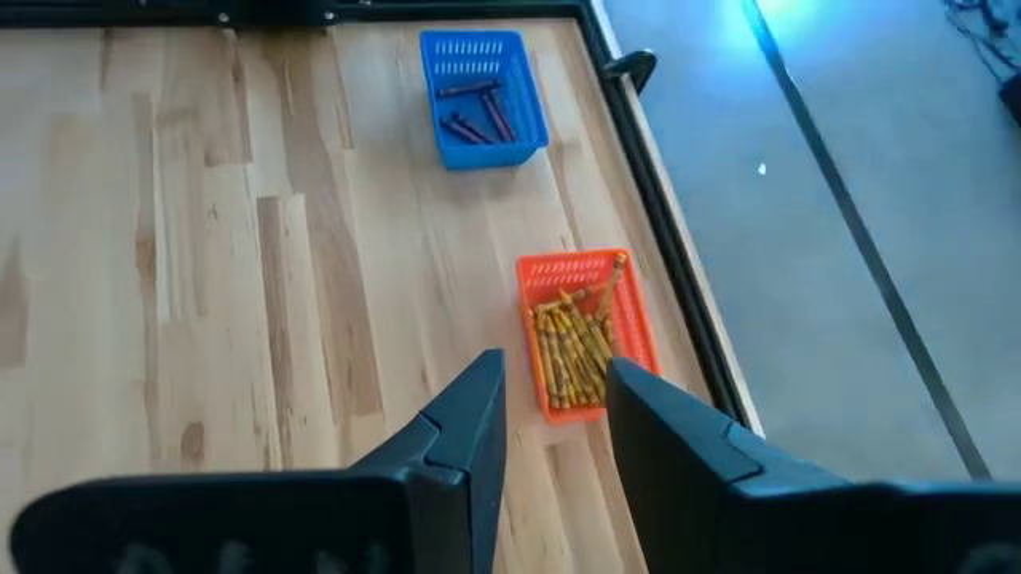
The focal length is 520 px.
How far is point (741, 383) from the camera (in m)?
0.54
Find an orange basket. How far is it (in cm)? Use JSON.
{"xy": [551, 271], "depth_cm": 49.8}
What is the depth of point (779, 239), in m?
1.75
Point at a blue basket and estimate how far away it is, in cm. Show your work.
Location: (469, 56)
Edge pixels: (431, 105), (534, 86)
Size in the image = sqrt((534 - 431)^2 + (105 - 86)^2) = 105 px
Actual size ≈ 11.9 cm
Distance from the camera = focal length * actual size / size in the image = 520 * 11.9 / 105 = 58.9 cm
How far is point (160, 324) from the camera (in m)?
0.45
